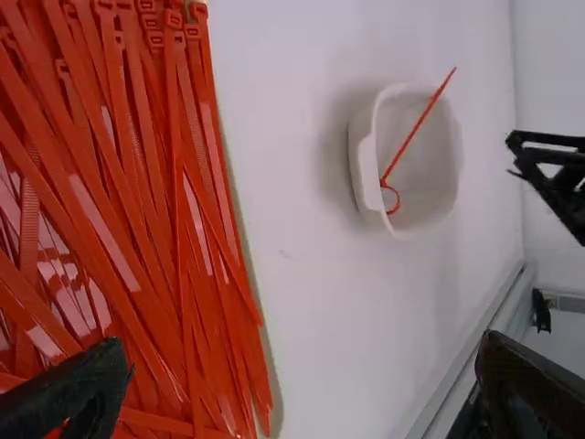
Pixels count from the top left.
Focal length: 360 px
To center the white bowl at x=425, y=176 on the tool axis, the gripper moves 155 mm right and 70 mm down.
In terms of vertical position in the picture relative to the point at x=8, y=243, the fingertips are further down.
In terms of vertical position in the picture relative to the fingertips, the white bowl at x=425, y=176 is further up.
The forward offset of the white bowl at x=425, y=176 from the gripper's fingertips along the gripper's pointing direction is 354 mm.
